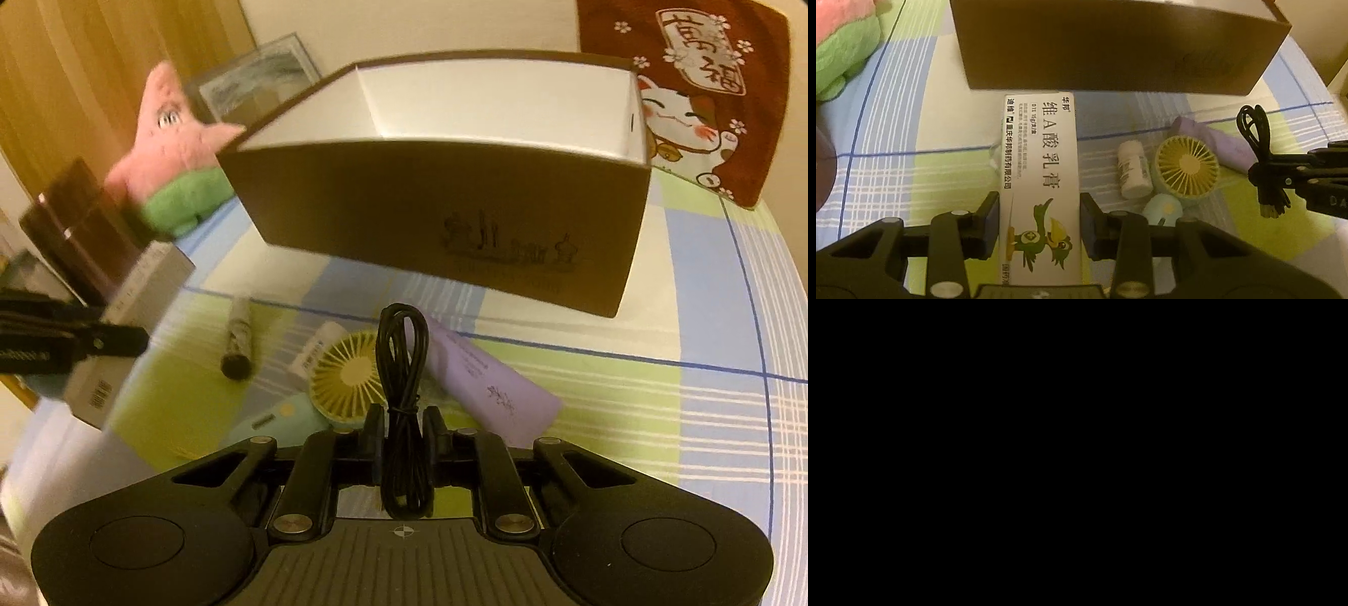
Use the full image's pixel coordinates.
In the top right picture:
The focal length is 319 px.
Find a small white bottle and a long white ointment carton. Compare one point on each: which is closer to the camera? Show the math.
Small white bottle: at (1131, 169), depth ≈ 26.2 cm
Long white ointment carton: at (1040, 166), depth ≈ 14.6 cm
Compare the depths: 14.6 < 26.2
Closer: long white ointment carton
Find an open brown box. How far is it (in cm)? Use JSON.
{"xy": [1117, 57], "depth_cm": 29.4}
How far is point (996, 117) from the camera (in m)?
0.316
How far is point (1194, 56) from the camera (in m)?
0.288
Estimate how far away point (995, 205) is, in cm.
12.9
